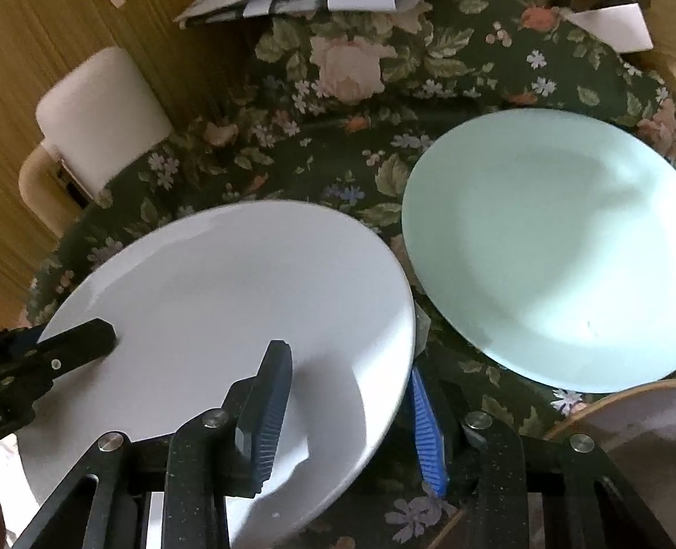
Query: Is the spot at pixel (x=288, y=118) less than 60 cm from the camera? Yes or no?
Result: yes
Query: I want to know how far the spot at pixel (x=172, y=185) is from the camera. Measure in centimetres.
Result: 22.6 cm
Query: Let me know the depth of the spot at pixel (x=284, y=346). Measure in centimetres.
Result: 11.6 cm
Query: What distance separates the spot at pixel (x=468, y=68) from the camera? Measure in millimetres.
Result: 176 mm
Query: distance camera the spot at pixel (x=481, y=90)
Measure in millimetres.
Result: 188 mm
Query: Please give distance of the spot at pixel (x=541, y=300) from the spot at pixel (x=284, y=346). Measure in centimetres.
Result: 11.5 cm
